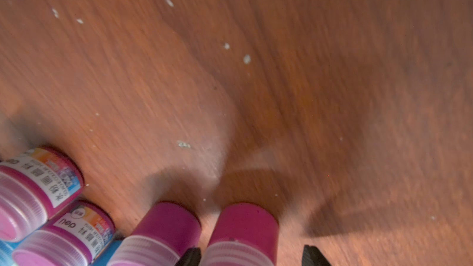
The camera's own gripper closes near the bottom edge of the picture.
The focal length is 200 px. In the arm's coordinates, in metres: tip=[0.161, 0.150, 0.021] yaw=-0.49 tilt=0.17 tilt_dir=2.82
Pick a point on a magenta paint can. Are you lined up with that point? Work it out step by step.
Magenta paint can: at (243, 233)
Going straight down, the gripper lands at: (256, 260)
Error right in the picture ~ -0.005 m
Error up in the picture ~ 0.022 m
Picture right, in the arm's axes = (cos(yaw), sin(yaw)) = (cos(-0.49), sin(-0.49)) = (0.882, -0.471)
Picture up, in the arm's axes = (-sin(yaw), cos(yaw)) = (0.471, 0.882)
Move = error right * picture right + error up * picture up = -0.005 * (0.882, -0.471) + 0.022 * (0.471, 0.882) = (0.006, 0.022) m
Target = tip + move = (0.161, 0.150) + (0.006, 0.022) = (0.167, 0.172) m
Distance to move = sqrt(0.006**2 + 0.022**2) = 0.023 m
Lined up (within 0.02 m)? 0.023 >= 0.02, so no
